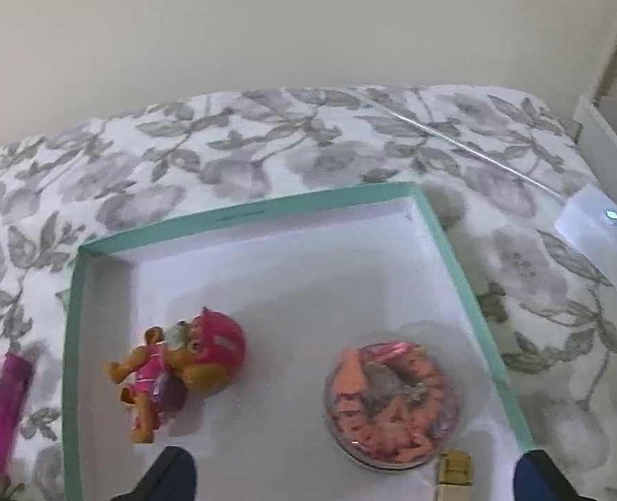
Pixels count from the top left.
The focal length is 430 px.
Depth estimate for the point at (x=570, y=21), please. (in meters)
The camera is separated from the point at (x=570, y=21) by 0.372 meters.
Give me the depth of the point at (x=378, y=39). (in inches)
The point at (x=378, y=39) is at a depth of 15.8 inches.
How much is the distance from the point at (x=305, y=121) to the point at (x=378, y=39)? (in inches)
Between the point at (x=305, y=121) and the point at (x=378, y=39), the distance is 5.0 inches.
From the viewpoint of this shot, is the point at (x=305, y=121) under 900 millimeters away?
yes
